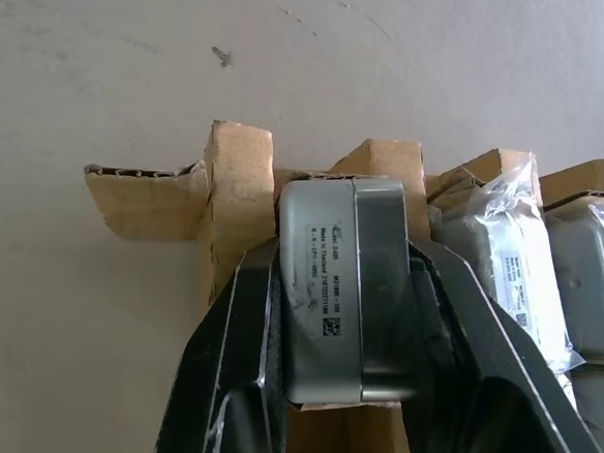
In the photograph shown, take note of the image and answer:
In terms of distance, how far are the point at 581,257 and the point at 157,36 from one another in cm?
15.2

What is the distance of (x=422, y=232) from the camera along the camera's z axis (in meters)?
0.108

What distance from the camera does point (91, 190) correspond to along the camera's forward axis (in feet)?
0.285

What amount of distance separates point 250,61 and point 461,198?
0.092 metres

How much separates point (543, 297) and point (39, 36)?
0.168m

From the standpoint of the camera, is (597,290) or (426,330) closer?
(426,330)

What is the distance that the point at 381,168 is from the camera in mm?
106

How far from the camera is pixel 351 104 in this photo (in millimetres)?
160

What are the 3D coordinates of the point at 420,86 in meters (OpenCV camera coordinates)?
(0.050, -0.060, 0.173)

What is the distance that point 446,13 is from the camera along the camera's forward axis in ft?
0.614

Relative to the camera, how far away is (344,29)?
0.551ft

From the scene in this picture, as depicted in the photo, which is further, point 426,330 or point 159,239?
point 159,239

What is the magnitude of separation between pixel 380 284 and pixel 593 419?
82 mm

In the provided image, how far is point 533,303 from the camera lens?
9.7 centimetres

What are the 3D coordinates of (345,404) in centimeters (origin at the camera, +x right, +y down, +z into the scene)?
(0.8, 3.2, 7.4)

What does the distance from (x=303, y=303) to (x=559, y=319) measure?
6.8cm

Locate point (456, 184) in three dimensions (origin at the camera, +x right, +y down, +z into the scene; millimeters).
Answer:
(44, -12, 116)

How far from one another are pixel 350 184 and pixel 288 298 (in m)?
0.026

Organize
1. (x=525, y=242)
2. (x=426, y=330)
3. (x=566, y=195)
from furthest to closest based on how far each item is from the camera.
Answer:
(x=566, y=195) > (x=525, y=242) > (x=426, y=330)

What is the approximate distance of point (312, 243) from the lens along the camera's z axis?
0.077 meters

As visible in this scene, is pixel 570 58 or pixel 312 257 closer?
pixel 312 257

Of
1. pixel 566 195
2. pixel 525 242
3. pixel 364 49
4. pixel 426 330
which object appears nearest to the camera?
pixel 426 330

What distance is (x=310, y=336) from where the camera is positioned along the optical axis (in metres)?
0.072
